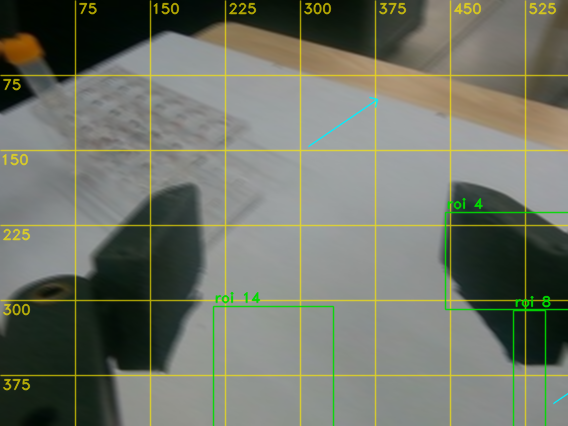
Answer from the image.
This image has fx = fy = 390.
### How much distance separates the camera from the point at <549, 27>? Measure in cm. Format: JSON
{"estimate_cm": 123.8}

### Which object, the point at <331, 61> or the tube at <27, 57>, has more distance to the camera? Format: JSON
{"estimate": "point at <331, 61>"}

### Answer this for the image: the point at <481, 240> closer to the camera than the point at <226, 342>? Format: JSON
{"estimate": true}

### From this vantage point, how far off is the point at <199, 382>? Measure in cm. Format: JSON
{"estimate_cm": 21.5}

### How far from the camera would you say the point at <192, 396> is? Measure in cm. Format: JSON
{"estimate_cm": 21.0}

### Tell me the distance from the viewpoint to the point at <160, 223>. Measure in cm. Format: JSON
{"estimate_cm": 8.1}

